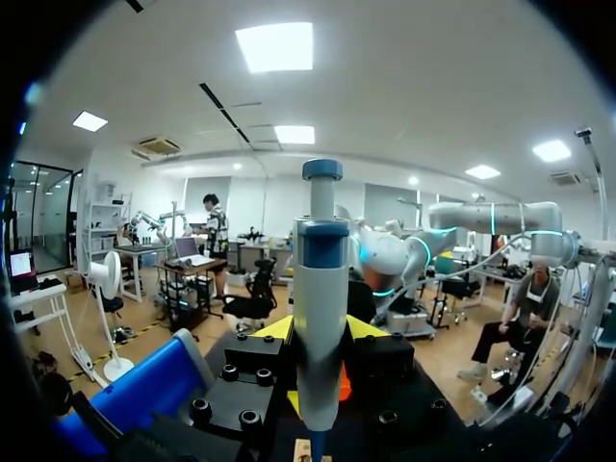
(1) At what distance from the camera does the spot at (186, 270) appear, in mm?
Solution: It's 1542mm away.
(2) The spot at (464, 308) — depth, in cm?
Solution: Somewhere near 283.9cm.
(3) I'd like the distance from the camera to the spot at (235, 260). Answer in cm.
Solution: Around 466.0cm.
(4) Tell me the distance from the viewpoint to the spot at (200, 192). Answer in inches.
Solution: Roughly 203.4in from the viewpoint.
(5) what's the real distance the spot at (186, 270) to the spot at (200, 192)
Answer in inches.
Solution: Close to 181.0in.
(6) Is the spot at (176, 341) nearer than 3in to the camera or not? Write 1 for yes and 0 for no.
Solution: 0
